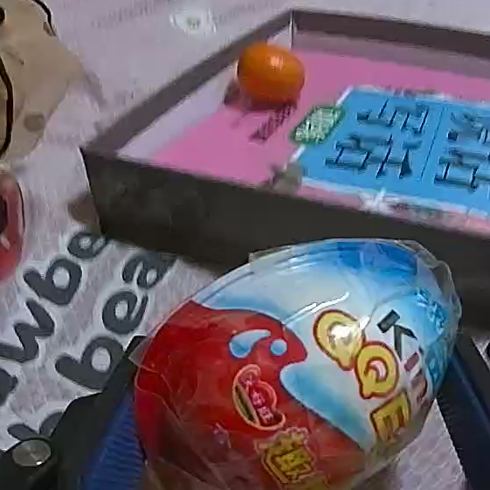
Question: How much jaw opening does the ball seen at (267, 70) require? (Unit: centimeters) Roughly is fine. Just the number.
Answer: 4

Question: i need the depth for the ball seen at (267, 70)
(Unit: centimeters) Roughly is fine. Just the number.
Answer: 28

